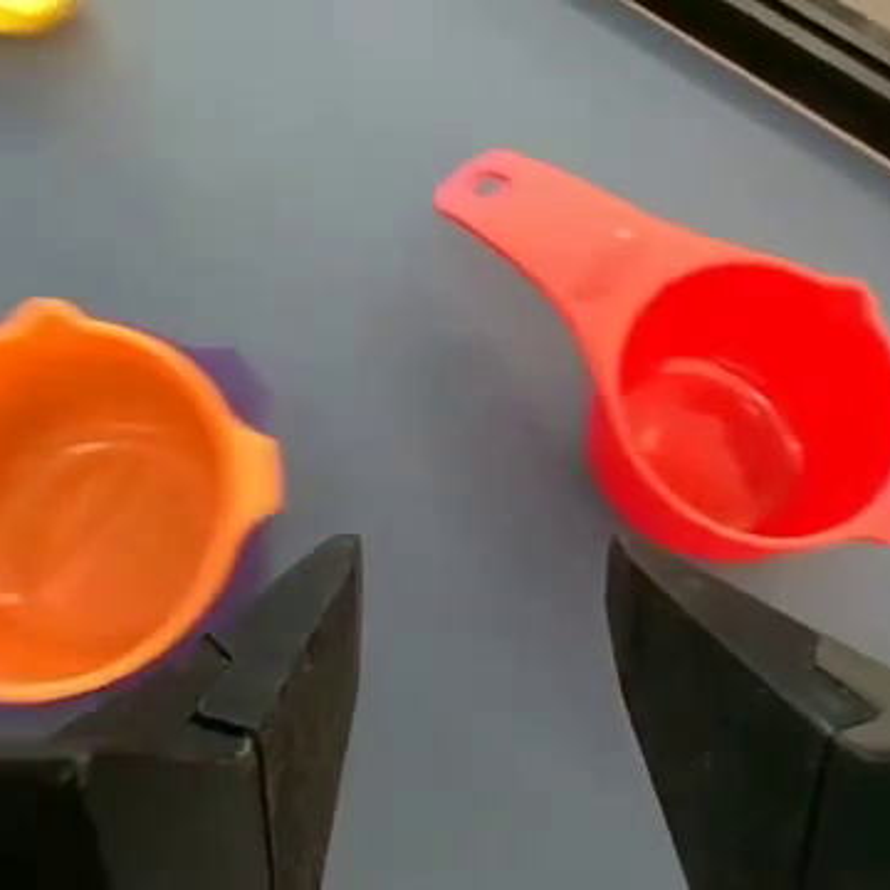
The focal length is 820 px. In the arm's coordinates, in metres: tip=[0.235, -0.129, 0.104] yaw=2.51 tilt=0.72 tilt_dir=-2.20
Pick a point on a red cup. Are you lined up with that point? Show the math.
Red cup: at (747, 433)
Spot straight below the gripper: (466, 667)
Gap right in the picture ≈ 0.082 m
Gap up in the picture ≈ 0.065 m
Picture right, in the arm's axes = (cos(yaw), sin(yaw)) = (cos(2.51), sin(2.51)) = (-0.807, 0.590)
Picture up, in the arm's axes = (-sin(yaw), cos(yaw)) = (-0.590, -0.807)
Move = gap right × picture right + gap up × picture up = 0.082 × (-0.807, 0.590) + 0.065 × (-0.590, -0.807) = (-0.105, -0.004) m
Target = tip + move = (0.235, -0.129) + (-0.105, -0.004) = (0.130, -0.133) m
Distance to move = √((-0.105)² + (-0.004)²) = 0.105 m
Lined up (within 0.02 m)? 0.105 ≥ 0.02, so no
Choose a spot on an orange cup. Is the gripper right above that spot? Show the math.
Orange cup: at (48, 525)
Spot straight below the gripper: (466, 667)
Gap right in the picture ≈ -0.103 m
Gap up in the picture ≈ 0.030 m
Picture right, in the arm's axes = (cos(yaw), sin(yaw)) = (cos(2.51), sin(2.51)) = (-0.807, 0.590)
Picture up, in the arm's axes = (-sin(yaw), cos(yaw)) = (-0.590, -0.807)
Move = gap right × picture right + gap up × picture up = -0.103 × (-0.807, 0.590) + 0.030 × (-0.590, -0.807) = (0.065, -0.085) m
Target = tip + move = (0.235, -0.129) + (0.065, -0.085) = (0.300, -0.214) m
Distance to move = √(0.065² + (-0.085)²) = 0.107 m
Lined up (within 0.02 m)? 0.107 ≥ 0.02, so no
